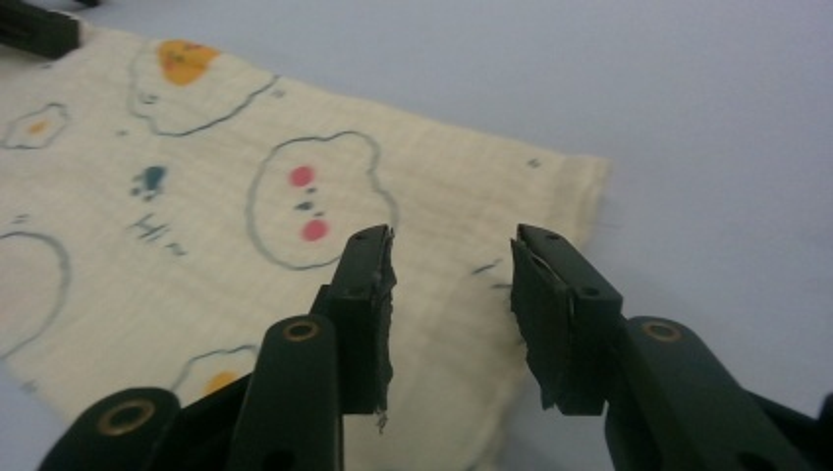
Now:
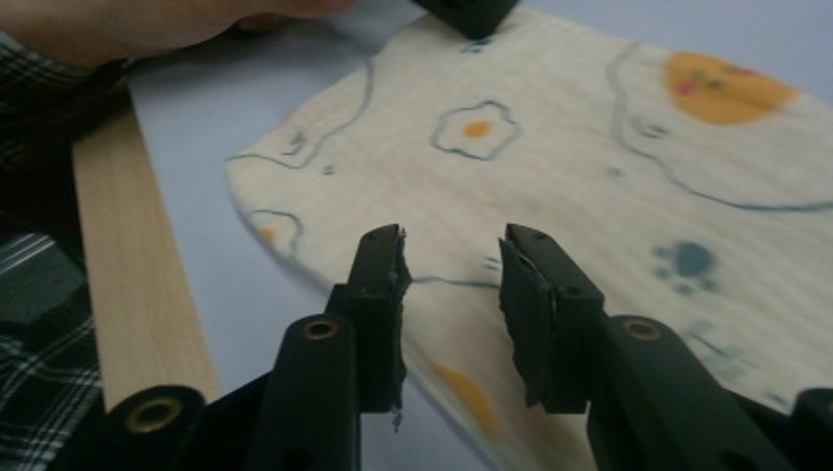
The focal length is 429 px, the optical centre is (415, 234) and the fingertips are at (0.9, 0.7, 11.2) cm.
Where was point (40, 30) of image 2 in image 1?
out of view
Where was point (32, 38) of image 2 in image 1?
out of view
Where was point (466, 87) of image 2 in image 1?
[35, 96]
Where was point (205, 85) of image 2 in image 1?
out of view
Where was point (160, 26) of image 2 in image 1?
out of view
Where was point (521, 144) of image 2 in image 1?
[69, 129]
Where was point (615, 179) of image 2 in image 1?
[121, 138]
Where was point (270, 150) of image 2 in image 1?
out of view
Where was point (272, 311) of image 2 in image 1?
out of view
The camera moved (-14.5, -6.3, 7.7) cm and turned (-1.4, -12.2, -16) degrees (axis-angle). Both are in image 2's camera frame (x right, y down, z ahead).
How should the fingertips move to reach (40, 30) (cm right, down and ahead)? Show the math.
In image 1: out of view, so can't triangulate
Depth by eye ≈ 18.3 cm
Right of the camera ≈ -16.2 cm
Down from the camera ≈ -8.8 cm
From the fingertips = (right, down, depth) - fingertips = (-16.2, -8.8, 18.3) - (0.9, 0.7, 11.2) = (-17.1, -9.5, 7.1) cm
Would closing now pinch that exact spot? no
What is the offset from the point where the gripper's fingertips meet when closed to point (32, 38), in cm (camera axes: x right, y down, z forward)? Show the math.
In image 1: out of view, so can't triangulate
Depth by eye ≈ 18.5 cm
Right of the camera ≈ -16.7 cm
Down from the camera ≈ -8.6 cm
From the fingertips = (right, down, depth) - fingertips = (-16.7, -8.6, 18.5) - (0.9, 0.7, 11.2) = (-17.6, -9.3, 7.3) cm
Would closing now pinch that exact spot? no
